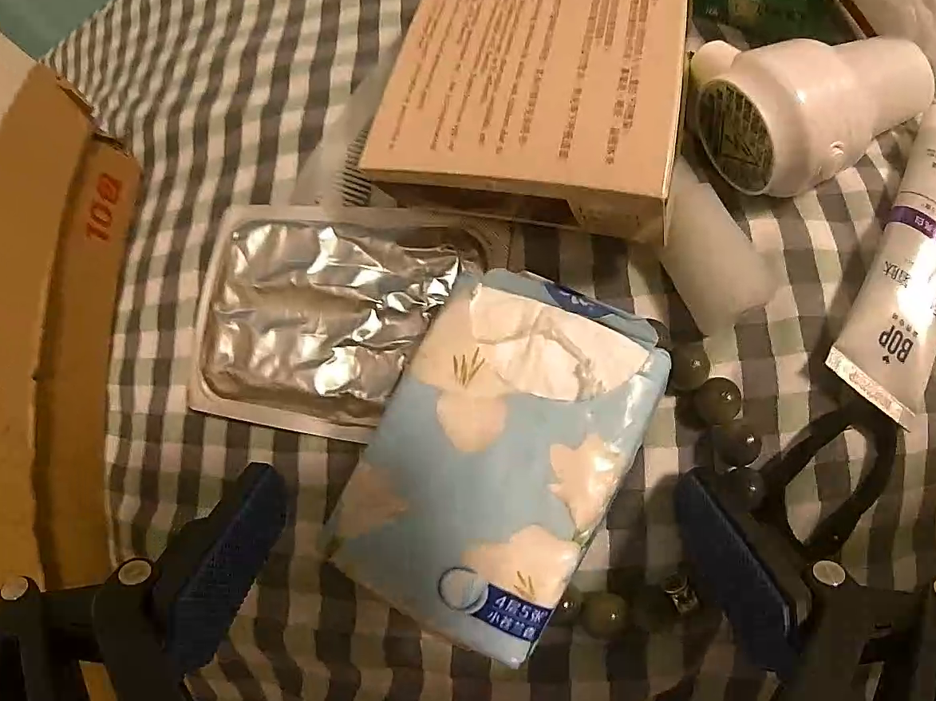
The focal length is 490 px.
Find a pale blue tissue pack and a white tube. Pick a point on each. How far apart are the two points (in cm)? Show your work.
Pale blue tissue pack: at (474, 503), depth: about 9.4 cm
White tube: at (886, 348), depth: about 9.4 cm
Gap across the image: about 10.8 cm
Depth gap = 9.4 - 9.4 = 0.0 cm
Straight-line distance = sqrt(gap across the image^2 + depth gap^2) = sqrt(10.8^2 + 0.0^2) = 10.8 cm
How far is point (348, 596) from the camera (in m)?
0.12
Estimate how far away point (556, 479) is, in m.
0.09
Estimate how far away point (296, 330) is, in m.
0.13
